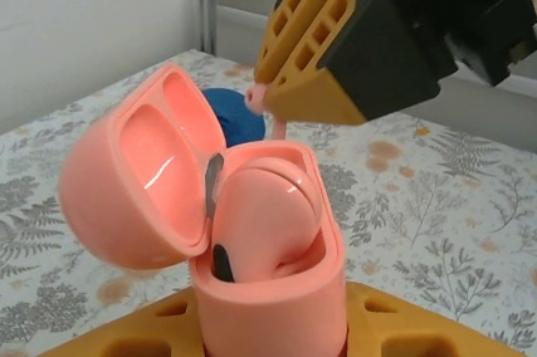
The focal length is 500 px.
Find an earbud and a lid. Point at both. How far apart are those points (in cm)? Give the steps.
Earbud: pixel (268, 213), depth ≈ 6.4 cm
Lid: pixel (135, 179), depth ≈ 5.8 cm
Difference across the image ≈ 1.6 cm
Depth difference = 6.4 − 5.8 = 0.6 cm
Total distance = √(difference across the image² + depth difference²) = √(1.6² + 0.6²) = 1.7 cm
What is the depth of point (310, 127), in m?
0.74
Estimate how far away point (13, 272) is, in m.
0.47
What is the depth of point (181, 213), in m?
0.07
